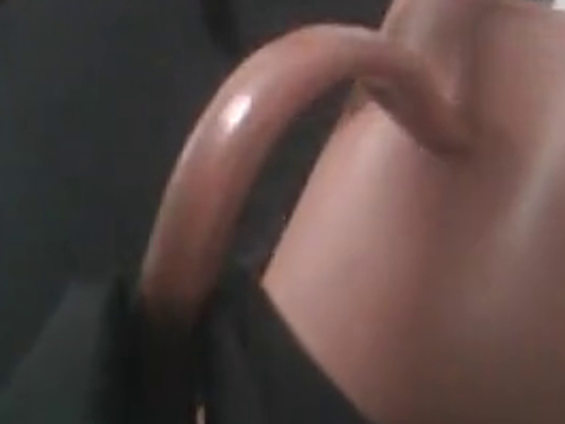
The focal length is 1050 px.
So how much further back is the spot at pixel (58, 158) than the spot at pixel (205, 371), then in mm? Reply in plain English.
Looks like 164 mm.
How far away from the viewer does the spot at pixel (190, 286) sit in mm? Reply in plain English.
I'd estimate 107 mm.
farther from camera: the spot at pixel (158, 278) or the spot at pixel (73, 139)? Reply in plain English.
The farther one is the spot at pixel (73, 139).
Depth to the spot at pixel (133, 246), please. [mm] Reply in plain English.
252 mm or so.
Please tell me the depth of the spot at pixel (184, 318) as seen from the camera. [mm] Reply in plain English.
The spot at pixel (184, 318) sits about 105 mm away.
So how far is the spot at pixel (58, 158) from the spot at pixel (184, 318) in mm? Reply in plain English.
I get 167 mm.
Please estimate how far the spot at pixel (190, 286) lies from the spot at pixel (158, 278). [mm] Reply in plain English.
About 3 mm, straight-line.
